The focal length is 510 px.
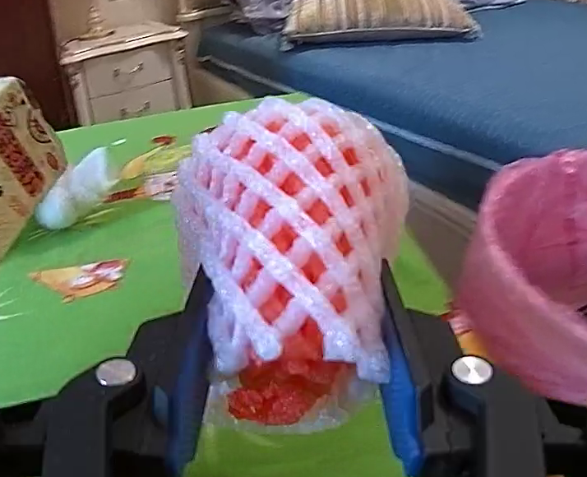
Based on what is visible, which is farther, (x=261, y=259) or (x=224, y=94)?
(x=224, y=94)

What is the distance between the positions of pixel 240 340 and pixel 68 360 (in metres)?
0.191

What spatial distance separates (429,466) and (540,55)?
4.281 feet

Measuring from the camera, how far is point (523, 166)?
0.317 m

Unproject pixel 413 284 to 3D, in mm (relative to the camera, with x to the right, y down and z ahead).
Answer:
(66, 27, 276)

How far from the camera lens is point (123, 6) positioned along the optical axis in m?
1.863

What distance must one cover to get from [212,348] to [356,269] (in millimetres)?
33

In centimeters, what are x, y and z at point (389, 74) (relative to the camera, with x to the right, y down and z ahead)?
(21.3, -35.7, 106.4)

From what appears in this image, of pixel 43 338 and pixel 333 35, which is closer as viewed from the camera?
pixel 43 338

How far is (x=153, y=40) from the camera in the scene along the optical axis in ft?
5.399

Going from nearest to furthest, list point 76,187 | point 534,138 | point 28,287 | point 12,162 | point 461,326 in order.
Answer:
point 12,162 → point 461,326 → point 28,287 → point 76,187 → point 534,138

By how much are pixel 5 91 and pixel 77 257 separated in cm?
17.7

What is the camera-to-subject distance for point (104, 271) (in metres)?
0.314

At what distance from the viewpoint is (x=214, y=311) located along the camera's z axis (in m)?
0.104

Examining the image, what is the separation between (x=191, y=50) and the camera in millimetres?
1982

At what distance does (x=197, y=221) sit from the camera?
0.392 feet

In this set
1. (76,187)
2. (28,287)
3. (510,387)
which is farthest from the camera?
(76,187)

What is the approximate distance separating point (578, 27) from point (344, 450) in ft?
5.616

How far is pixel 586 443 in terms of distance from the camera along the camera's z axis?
6.8cm

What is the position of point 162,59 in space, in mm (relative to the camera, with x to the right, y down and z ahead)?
(-475, -630, 1698)

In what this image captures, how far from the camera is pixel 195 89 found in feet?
6.571

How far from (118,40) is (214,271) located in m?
1.788

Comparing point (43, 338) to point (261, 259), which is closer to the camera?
point (261, 259)
